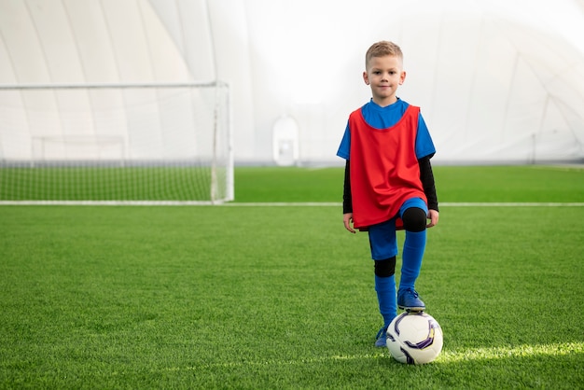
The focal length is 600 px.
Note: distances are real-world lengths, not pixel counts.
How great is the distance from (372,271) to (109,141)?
27.0 metres

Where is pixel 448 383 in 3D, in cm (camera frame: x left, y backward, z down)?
(-58, -222, 70)

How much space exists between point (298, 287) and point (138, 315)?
1.09 meters

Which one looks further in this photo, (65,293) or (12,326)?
(65,293)

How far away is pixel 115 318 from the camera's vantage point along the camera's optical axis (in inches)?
125

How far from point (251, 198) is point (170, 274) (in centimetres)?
703

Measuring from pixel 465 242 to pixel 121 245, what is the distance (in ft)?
10.9

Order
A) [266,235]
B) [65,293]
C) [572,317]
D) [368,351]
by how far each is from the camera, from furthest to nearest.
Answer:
[266,235], [65,293], [572,317], [368,351]

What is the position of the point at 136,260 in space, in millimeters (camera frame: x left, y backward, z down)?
(1284, -4973, 544)

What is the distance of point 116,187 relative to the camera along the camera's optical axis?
15398 mm

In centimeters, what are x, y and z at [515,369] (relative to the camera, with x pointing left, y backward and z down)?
(-87, -235, 68)

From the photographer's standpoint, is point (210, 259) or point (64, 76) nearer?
point (210, 259)

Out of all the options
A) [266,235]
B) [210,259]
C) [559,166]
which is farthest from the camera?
[559,166]

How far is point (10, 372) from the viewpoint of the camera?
7.76 feet

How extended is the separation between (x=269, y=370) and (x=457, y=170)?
22747mm

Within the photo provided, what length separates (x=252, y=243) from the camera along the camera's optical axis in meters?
5.91

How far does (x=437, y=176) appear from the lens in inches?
747

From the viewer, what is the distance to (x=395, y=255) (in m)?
2.77

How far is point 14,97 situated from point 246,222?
25800 mm

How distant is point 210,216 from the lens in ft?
27.3

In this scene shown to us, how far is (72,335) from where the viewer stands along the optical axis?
2.87 metres

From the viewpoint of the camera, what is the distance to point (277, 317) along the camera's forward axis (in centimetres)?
314
